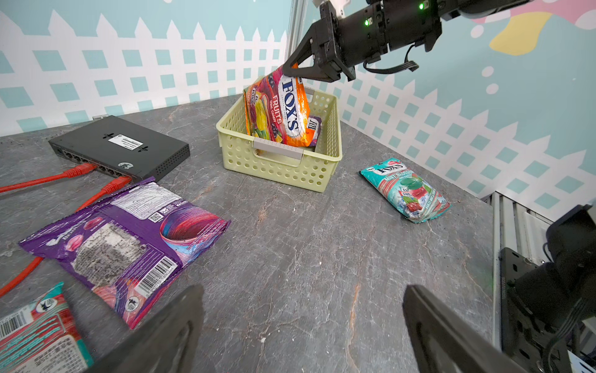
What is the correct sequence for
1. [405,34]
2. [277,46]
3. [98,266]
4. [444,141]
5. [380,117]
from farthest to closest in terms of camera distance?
[277,46] > [380,117] > [444,141] > [405,34] > [98,266]

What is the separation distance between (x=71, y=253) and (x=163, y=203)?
9.4 centimetres

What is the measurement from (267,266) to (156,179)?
0.22 meters

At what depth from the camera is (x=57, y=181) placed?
297 millimetres

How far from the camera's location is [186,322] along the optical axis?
3.27 inches

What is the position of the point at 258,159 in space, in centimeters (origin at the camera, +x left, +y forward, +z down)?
(7.3, 35.3, -3.3)

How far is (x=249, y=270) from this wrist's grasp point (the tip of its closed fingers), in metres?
0.19

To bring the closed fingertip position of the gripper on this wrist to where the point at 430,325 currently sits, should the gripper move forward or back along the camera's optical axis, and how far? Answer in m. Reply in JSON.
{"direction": "back", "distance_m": 0.018}

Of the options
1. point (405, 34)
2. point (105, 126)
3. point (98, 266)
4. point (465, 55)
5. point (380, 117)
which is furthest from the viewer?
point (380, 117)

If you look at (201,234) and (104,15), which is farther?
(104,15)

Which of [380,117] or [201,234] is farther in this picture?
[380,117]

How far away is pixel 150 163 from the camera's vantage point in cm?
32.3

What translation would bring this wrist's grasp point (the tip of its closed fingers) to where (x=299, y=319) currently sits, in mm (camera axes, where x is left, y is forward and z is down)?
(2, 141, 97)

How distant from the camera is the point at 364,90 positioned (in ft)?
2.15

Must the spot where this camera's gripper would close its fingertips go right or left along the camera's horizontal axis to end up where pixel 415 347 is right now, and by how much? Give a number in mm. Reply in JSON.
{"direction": "right", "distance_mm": 48}

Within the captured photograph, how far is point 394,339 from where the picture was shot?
0.791 feet

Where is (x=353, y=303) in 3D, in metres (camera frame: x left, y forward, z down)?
(-0.065, 0.261, 0.143)

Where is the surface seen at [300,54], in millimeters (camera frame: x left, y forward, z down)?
(1, 317, -179)

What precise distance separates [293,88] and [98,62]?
393mm

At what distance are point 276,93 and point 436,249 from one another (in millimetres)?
371

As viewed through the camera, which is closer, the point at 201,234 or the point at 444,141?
the point at 201,234

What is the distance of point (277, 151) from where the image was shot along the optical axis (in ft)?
1.06

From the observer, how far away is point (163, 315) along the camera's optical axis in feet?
0.24

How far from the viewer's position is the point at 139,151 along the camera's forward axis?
1.109ft

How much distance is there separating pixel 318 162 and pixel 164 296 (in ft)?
0.83

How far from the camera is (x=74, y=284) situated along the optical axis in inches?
8.56

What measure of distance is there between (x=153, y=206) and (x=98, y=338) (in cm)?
13.0
